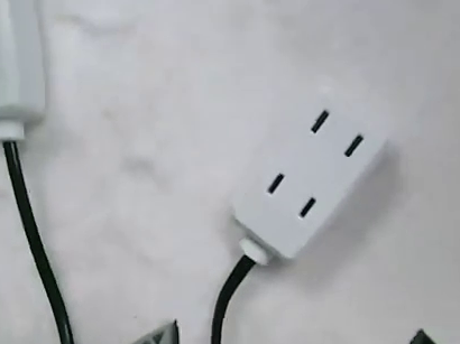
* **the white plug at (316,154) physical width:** 3.0 cm
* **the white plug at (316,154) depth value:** 15.3 cm
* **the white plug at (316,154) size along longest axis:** 5.1 cm
